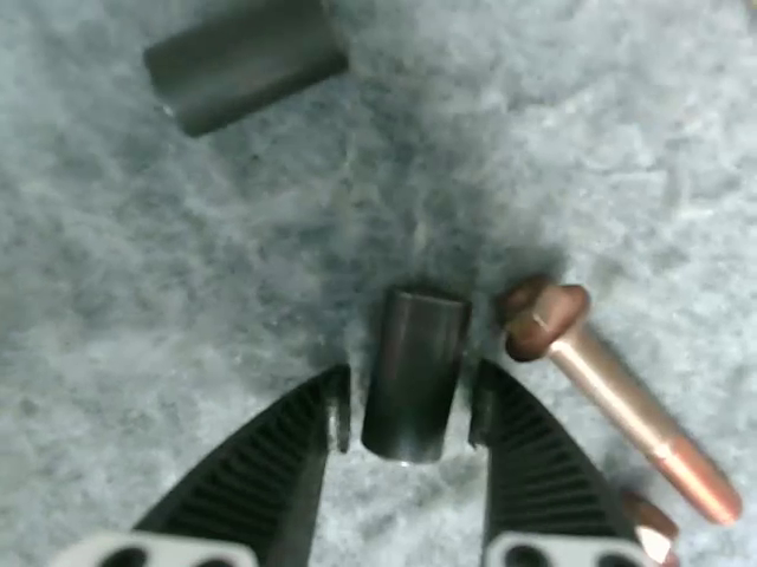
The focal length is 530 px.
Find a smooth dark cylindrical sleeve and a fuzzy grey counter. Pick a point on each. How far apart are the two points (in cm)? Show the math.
Smooth dark cylindrical sleeve: pixel (415, 354), depth ≈ 12.2 cm
Fuzzy grey counter: pixel (118, 307), depth ≈ 13.1 cm
Offset across the image ≈ 7.3 cm
Depth offset = 13.1 − 12.2 = 0.9 cm
Distance = √(offset across the image² + depth offset²) = √(7.3² + 0.9²) = 7.4 cm
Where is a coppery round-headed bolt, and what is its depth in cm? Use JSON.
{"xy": [608, 401], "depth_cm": 13.1}
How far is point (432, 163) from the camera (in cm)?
12.7
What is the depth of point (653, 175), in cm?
12.9
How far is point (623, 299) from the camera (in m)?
0.135
